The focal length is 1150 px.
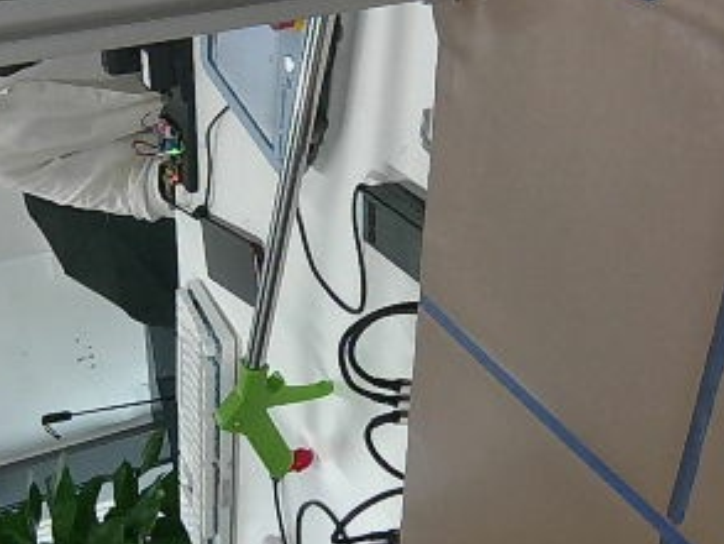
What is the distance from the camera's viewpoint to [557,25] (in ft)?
1.846

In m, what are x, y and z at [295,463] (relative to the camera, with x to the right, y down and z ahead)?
(-0.069, 0.197, 1.174)

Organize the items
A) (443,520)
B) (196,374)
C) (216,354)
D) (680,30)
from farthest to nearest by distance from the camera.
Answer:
(196,374) → (216,354) → (443,520) → (680,30)

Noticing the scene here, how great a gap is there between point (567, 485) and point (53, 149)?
4.028 feet

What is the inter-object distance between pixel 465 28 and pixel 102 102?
3.589 feet

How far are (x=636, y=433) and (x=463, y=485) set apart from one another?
19.5 cm

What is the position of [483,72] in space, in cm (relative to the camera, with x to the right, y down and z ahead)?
(6.4, -10.6, 62.5)

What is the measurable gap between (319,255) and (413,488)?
0.960 ft

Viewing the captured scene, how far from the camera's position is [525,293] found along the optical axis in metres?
0.641

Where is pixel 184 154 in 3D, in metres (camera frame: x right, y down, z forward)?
(-0.201, -0.133, 1.297)

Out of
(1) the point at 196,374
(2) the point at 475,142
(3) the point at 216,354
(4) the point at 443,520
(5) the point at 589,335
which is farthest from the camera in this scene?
(1) the point at 196,374

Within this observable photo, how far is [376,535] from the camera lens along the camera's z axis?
942mm

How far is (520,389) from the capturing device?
2.184ft

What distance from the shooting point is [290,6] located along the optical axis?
56.5cm

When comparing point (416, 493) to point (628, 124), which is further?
point (416, 493)

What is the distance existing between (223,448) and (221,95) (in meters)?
0.500

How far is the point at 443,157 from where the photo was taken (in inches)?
26.81

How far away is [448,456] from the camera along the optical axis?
761mm

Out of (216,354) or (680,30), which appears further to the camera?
(216,354)

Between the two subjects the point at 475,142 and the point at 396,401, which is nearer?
the point at 475,142

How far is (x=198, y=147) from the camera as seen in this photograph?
50.48 inches

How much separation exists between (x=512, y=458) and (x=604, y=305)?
0.149 metres

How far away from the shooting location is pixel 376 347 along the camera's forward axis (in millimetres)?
962
